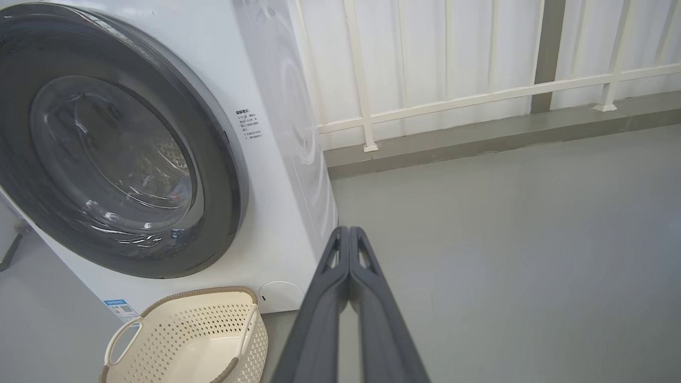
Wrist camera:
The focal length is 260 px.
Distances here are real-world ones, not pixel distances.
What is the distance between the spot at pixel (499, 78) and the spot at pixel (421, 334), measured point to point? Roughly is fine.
about 46 in

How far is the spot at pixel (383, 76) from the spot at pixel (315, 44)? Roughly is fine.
about 13 in

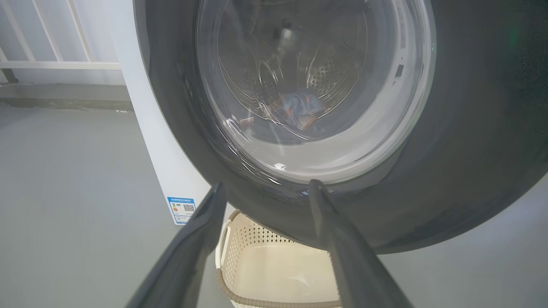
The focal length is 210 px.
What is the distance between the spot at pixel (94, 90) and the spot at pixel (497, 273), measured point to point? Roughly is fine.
about 66 in

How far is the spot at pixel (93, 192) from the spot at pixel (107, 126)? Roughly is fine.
about 16 in

